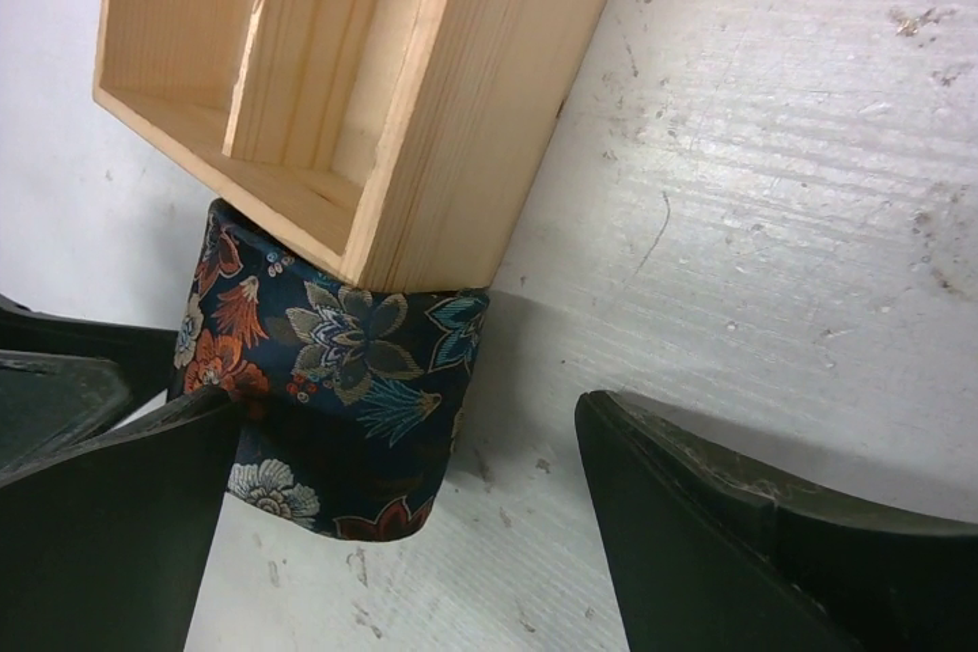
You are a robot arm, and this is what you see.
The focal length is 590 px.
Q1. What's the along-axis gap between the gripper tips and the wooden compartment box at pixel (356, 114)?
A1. 9.9 centimeters along the approach axis.

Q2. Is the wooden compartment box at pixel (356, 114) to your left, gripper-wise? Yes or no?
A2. Yes

